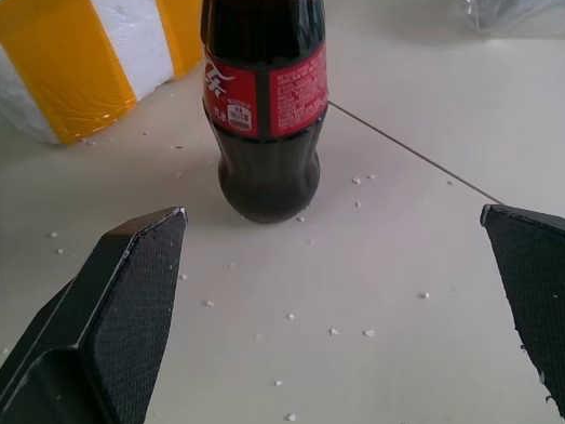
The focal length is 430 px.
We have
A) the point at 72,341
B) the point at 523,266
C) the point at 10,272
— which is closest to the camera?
the point at 72,341

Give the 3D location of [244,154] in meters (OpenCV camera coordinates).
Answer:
(-0.017, -0.027, 0.195)

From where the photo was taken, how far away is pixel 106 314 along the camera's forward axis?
6.1cm

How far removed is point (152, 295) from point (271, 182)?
142 millimetres

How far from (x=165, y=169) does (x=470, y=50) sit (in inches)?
8.98

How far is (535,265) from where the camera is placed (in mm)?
83

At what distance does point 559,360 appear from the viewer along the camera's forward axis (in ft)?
0.249

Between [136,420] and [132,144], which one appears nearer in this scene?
[136,420]

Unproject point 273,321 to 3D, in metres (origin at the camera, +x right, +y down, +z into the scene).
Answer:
(-0.004, 0.052, 0.203)

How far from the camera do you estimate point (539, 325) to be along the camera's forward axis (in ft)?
0.267

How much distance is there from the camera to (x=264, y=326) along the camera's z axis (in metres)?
0.202

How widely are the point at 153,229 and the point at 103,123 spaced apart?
0.209 m

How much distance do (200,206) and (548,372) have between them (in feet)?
0.606

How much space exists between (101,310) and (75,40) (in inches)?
8.18

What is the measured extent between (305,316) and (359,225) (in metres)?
0.058

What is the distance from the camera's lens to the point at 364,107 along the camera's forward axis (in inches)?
10.69

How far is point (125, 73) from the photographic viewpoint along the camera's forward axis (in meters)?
0.257

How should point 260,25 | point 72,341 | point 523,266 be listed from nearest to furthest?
point 72,341, point 523,266, point 260,25

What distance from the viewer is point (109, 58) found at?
0.242 m

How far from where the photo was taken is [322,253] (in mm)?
222

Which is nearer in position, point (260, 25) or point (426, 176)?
point (260, 25)

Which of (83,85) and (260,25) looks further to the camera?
(83,85)

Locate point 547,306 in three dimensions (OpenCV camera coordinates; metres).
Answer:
(0.048, 0.017, 0.079)
